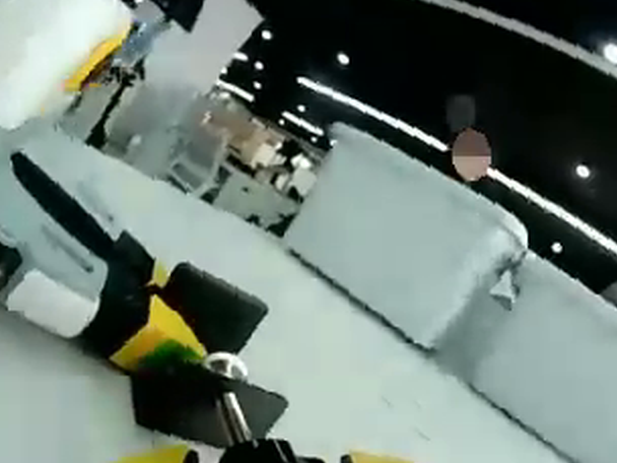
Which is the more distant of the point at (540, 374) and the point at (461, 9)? The point at (461, 9), I'd say.
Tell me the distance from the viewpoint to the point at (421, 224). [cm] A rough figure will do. Approximately 72 centimetres.
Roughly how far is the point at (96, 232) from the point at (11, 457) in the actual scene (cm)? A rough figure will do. That's roughly 10 centimetres.
